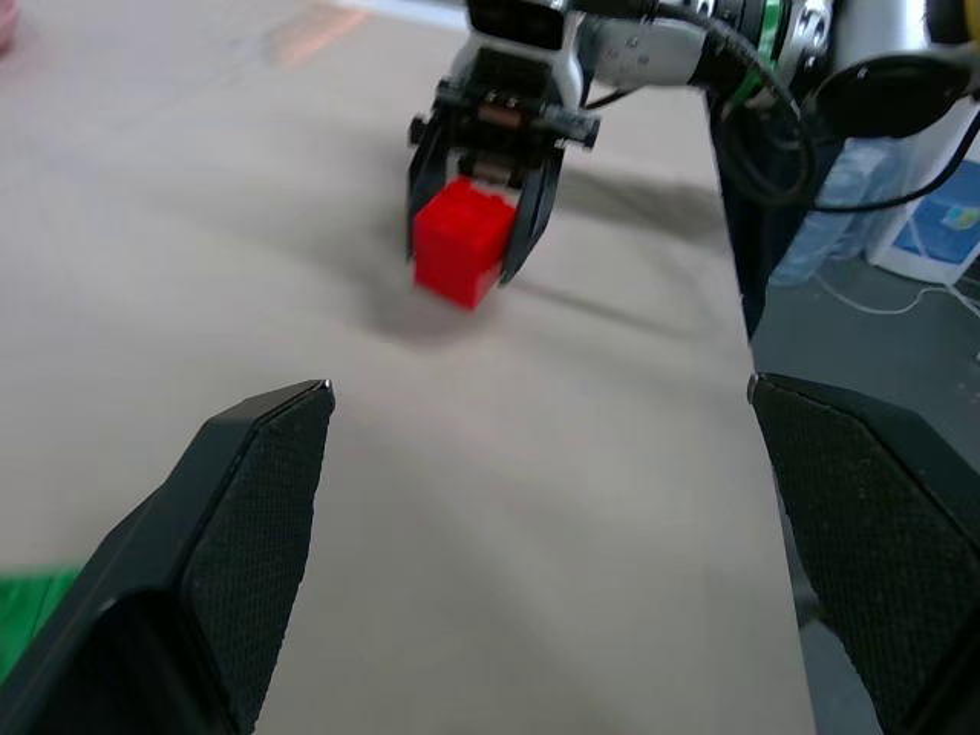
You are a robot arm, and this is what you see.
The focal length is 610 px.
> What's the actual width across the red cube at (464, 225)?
About 4.1 cm.
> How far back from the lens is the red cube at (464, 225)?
26.2 cm.
